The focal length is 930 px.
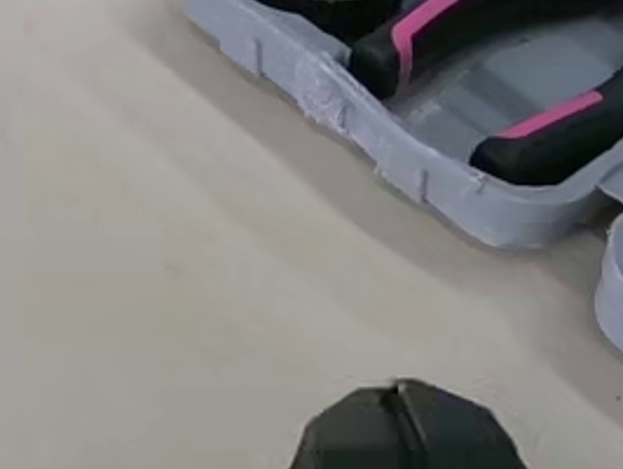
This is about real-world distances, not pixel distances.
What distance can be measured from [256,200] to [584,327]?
7.2 centimetres

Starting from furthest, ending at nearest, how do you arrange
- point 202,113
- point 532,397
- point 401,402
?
point 202,113 → point 532,397 → point 401,402

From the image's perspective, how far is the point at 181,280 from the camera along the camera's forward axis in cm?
18.1

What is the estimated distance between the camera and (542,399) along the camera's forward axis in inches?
6.54

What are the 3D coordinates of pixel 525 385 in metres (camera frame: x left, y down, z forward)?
(-0.040, 0.029, 0.168)

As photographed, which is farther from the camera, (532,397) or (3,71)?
(3,71)

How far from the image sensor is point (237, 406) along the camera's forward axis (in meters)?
0.162

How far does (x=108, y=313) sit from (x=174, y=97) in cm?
6.2

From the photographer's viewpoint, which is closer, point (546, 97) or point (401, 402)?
point (401, 402)

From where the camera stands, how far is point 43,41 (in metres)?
0.227

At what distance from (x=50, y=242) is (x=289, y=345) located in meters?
0.054

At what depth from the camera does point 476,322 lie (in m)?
0.177

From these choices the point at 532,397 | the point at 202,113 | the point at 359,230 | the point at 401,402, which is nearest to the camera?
the point at 401,402

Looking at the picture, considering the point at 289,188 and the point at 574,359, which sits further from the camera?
the point at 289,188

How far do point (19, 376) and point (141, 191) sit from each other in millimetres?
50

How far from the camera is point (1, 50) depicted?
0.224 m

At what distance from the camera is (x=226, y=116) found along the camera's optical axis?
0.699ft

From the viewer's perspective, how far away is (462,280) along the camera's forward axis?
185 mm

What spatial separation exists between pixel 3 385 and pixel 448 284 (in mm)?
87

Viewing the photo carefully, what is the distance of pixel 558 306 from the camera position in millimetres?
181

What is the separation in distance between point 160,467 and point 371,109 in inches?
3.23

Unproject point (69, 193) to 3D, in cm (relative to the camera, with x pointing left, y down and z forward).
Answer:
(5.1, -0.8, 19.5)

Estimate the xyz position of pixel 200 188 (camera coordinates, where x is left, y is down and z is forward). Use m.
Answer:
(0.024, -0.009, 0.197)
